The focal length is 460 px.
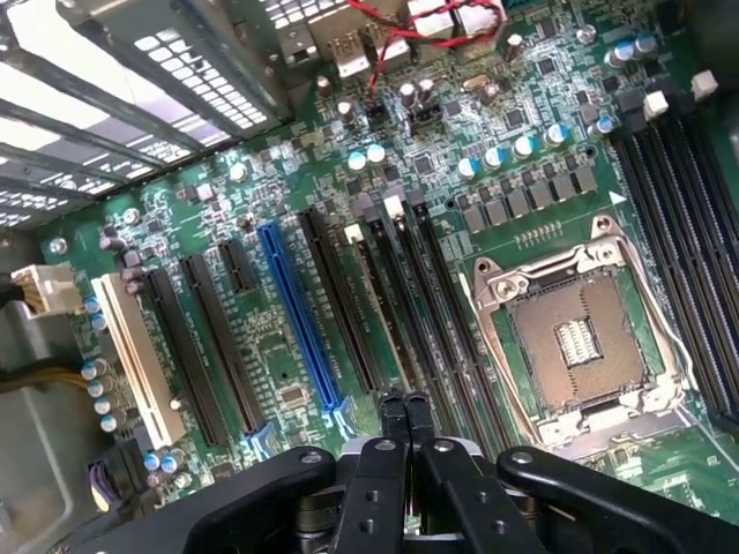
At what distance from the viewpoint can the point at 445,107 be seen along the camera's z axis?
0.207 meters

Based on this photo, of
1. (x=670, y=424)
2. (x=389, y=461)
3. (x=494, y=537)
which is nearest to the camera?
(x=494, y=537)

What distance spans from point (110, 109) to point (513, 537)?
6.53 inches

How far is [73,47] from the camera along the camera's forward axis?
11.8 cm

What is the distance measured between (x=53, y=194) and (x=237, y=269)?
0.086m

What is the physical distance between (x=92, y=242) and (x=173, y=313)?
5.7 cm

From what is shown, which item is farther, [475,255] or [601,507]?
[475,255]

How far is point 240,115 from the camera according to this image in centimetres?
18.8

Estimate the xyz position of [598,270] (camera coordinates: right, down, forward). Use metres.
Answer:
(0.103, -0.005, 0.202)

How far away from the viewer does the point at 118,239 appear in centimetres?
22.3

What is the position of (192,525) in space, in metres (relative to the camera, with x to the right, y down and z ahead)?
(-0.030, 0.041, 0.076)

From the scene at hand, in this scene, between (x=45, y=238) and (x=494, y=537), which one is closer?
(x=494, y=537)

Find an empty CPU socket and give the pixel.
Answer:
(572, 341)

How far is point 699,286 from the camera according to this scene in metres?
0.196

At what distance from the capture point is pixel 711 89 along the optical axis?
0.593 feet

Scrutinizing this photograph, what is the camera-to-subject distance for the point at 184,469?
227mm

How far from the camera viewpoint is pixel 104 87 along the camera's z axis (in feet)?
0.452

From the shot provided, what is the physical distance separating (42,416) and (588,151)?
0.274 metres
